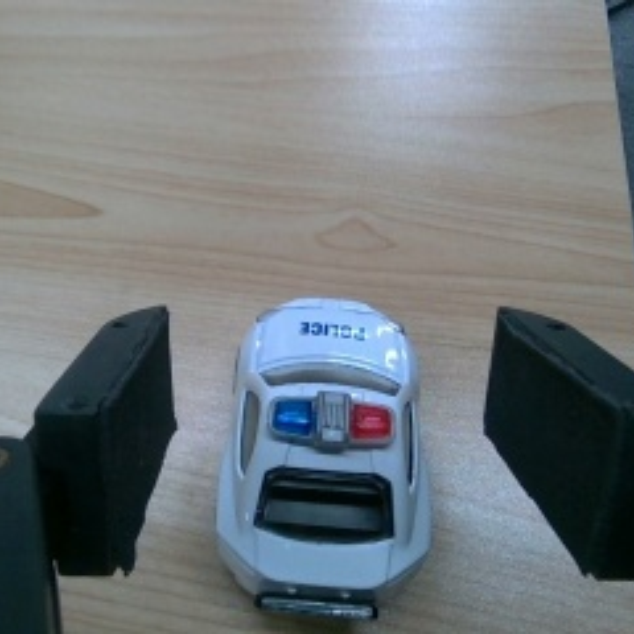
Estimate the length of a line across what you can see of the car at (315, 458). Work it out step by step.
Real span: about 3.7 cm
Opposite edges: (223, 458), (421, 458)
Apparent span = 421 - 223 = 198 px
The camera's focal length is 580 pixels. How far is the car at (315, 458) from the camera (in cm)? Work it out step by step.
Depth = focal length * real span / apparent span = 580 * 3.7 / 198 = 10.8 cm
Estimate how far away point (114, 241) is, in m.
0.161
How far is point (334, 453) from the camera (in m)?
0.099
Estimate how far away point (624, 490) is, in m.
0.070
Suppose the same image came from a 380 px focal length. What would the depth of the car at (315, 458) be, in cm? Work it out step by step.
Depth = focal length * real span / apparent span = 380 * 3.7 / 198 = 7.1 cm
